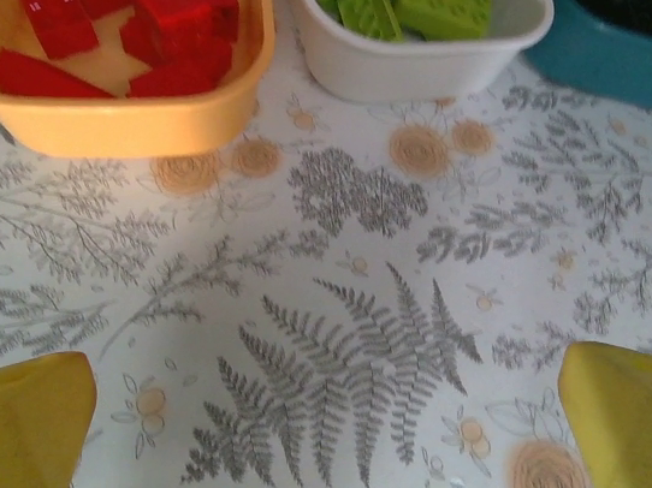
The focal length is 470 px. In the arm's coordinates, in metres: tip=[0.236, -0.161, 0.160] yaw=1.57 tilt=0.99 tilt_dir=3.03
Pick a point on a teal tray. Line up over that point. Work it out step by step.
Teal tray: at (614, 66)
Spot straight below the gripper: (273, 430)
Offset right in the picture ≈ 0.221 m
Offset up in the picture ≈ 0.220 m
Picture right, in the arm's axes = (cos(yaw), sin(yaw)) = (cos(1.57), sin(1.57)) = (0.001, 1.000)
Picture up, in the arm's axes = (-sin(yaw), cos(yaw)) = (-1.000, 0.001)
Move = offset right · picture right + offset up · picture up = 0.221 · (0.001, 1.000) + 0.220 · (-1.000, 0.001) = (-0.220, 0.221) m
New position = tip + move = (0.236, -0.161) + (-0.220, 0.221) = (0.016, 0.060) m
Distance to move = √((-0.220)² + 0.221²) = 0.312 m
Lined up before moving (within 0.02 m)? 0.312 ≥ 0.02, so no
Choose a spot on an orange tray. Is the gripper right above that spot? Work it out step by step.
Orange tray: at (98, 122)
Spot straight below the gripper: (273, 430)
Offset right in the picture ≈ -0.092 m
Offset up in the picture ≈ 0.128 m
Picture right, in the arm's axes = (cos(yaw), sin(yaw)) = (cos(1.57), sin(1.57)) = (0.001, 1.000)
Picture up, in the arm's axes = (-sin(yaw), cos(yaw)) = (-1.000, 0.001)
Move = offset right · picture right + offset up · picture up = -0.092 · (0.001, 1.000) + 0.128 · (-1.000, 0.001) = (-0.128, -0.092) m
New position = tip + move = (0.236, -0.161) + (-0.128, -0.092) = (0.108, -0.253) m
Distance to move = √((-0.128)² + (-0.092)²) = 0.158 m
Lined up (within 0.02 m)? 0.158 ≥ 0.02, so no
